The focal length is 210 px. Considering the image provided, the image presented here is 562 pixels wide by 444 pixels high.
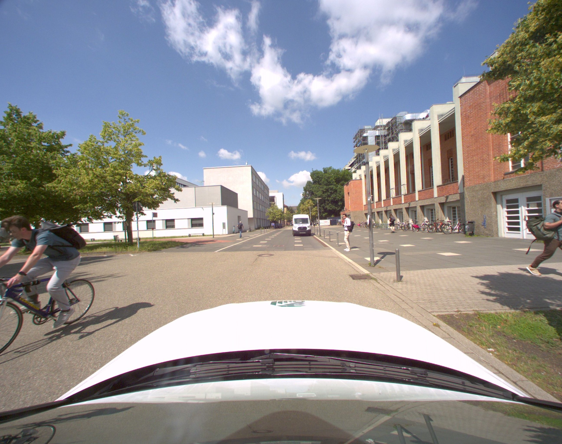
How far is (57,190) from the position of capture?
13420mm

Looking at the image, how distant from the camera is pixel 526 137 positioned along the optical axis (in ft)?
7.66

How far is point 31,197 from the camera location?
528 inches

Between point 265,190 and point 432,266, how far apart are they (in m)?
73.0

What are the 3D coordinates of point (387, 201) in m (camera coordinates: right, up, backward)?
(14.49, 2.67, -29.67)

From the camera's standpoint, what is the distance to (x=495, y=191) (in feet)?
38.5

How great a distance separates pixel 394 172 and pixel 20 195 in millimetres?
38754

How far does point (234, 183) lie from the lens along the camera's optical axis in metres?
52.3

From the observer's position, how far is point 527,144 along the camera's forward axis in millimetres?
2323

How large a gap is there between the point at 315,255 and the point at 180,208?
106 ft

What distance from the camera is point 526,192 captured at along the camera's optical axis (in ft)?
34.0

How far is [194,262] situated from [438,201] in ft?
68.9

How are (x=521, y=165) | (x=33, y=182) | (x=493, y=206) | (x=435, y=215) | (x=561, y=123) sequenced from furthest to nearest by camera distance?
1. (x=435, y=215)
2. (x=33, y=182)
3. (x=493, y=206)
4. (x=521, y=165)
5. (x=561, y=123)

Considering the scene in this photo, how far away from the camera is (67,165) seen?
13.1m

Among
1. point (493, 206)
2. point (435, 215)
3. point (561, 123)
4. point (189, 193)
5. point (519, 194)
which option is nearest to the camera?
point (561, 123)

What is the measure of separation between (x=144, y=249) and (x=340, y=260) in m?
11.9

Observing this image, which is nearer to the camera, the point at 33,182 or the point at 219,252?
the point at 219,252

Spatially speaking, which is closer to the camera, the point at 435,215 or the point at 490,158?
the point at 490,158

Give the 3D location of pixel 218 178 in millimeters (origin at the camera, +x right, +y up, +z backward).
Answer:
(-16463, 10333, -52454)

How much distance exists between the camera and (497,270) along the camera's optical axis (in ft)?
17.4

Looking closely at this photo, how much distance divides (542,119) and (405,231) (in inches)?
797

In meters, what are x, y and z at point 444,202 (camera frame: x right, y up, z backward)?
(14.42, 1.64, -19.02)
